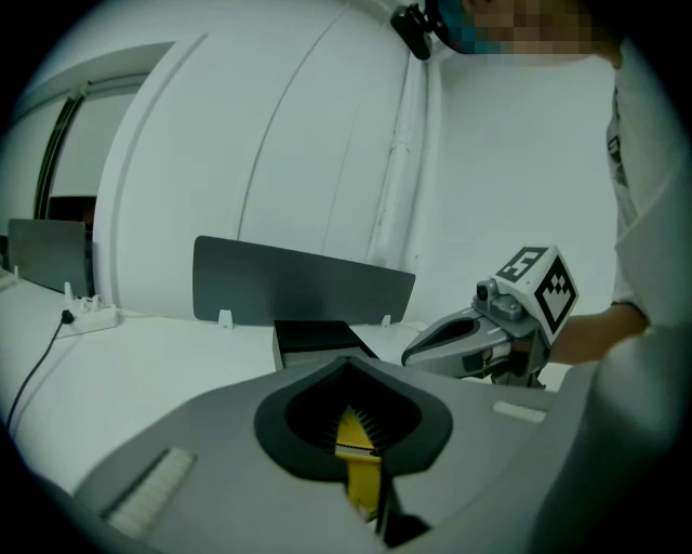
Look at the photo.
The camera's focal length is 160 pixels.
Q1. Which is the more faraway one, point (x=343, y=332) or point (x=266, y=368)?
[A] point (x=343, y=332) [B] point (x=266, y=368)
A1. A

Q2. Is point (x=453, y=273) farther from the camera than point (x=262, y=344), or is it the other way around?
[A] point (x=262, y=344) [B] point (x=453, y=273)
A2. B

Q3. Let me know the depth of point (x=212, y=370).
[A] 50 cm [B] 25 cm
A3. B

Q4. From point (x=453, y=273), how far is point (x=262, y=344)?
[A] 89 cm [B] 51 cm
A4. A

Q5. How much distance separates the camera from point (x=281, y=170)?
[A] 24 cm [B] 48 cm [C] 12 cm [D] 96 cm
A5. B

Q6. What distance separates point (x=341, y=208) from the camera?
[A] 111 cm [B] 61 cm
A6. B

Q7. how far point (x=266, y=368) from point (x=343, y=332)
[A] 68 cm [B] 20 cm [C] 31 cm [D] 46 cm
A7. B

